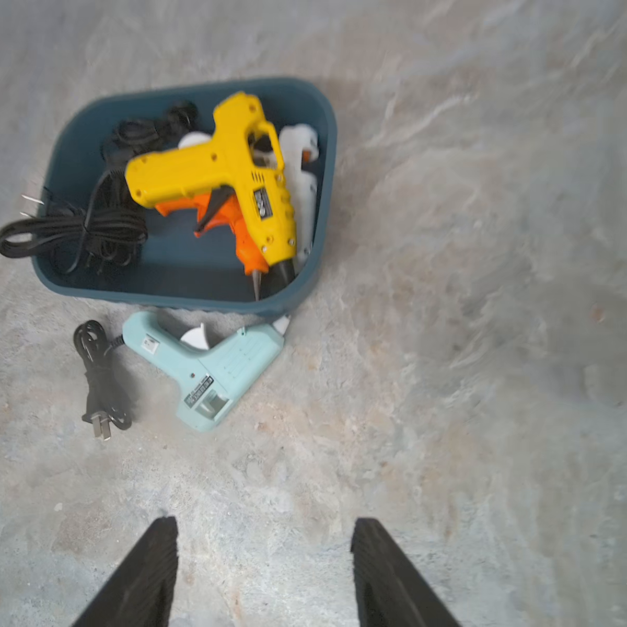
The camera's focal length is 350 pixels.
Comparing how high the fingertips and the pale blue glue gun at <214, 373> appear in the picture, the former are lower.
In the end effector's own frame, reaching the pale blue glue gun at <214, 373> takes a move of 4 centimetres to the left, 6 centimetres down and 17 centimetres forward.
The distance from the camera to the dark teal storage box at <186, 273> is 33 centimetres.
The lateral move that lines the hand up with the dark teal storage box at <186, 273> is 8 centimetres to the left.
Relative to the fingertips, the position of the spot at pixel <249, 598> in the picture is lower.
